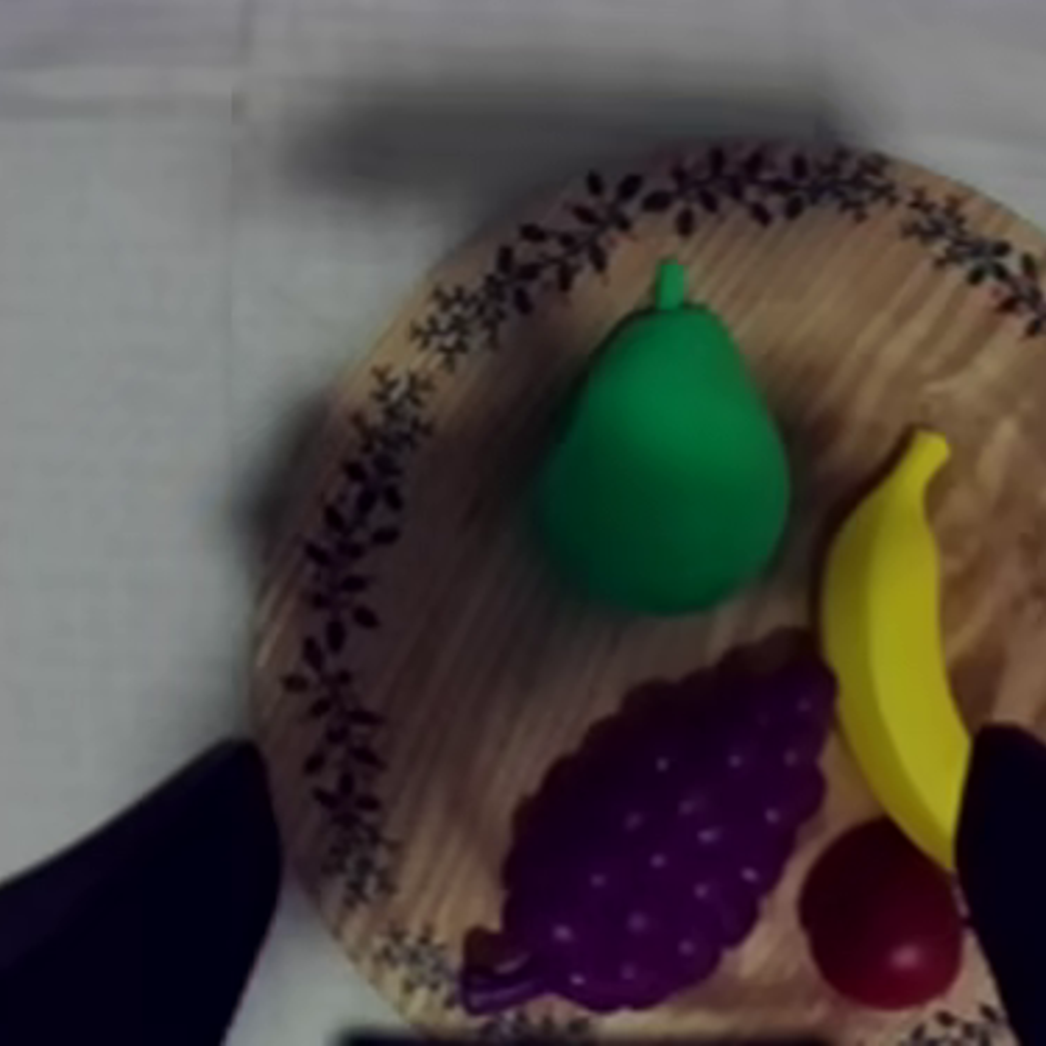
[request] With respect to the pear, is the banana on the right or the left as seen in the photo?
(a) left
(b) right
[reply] b
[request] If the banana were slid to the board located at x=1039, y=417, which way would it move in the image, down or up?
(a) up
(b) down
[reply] a
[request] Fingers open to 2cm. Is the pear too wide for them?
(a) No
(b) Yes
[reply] b
